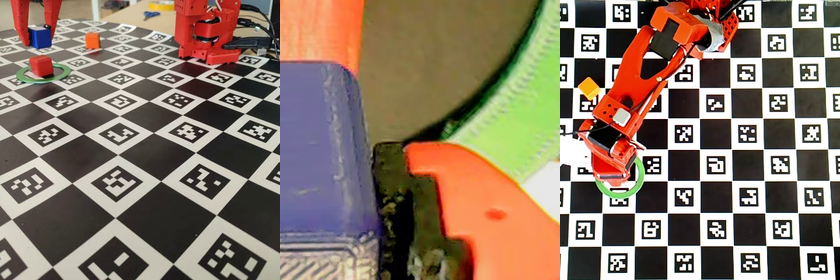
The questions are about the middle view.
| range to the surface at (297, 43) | 8.7cm. |
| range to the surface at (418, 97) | 10.5cm. |
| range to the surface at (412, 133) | 10.7cm. |
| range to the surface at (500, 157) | 10.6cm. |
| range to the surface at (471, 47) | 10.2cm. |
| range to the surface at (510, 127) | 10.5cm. |
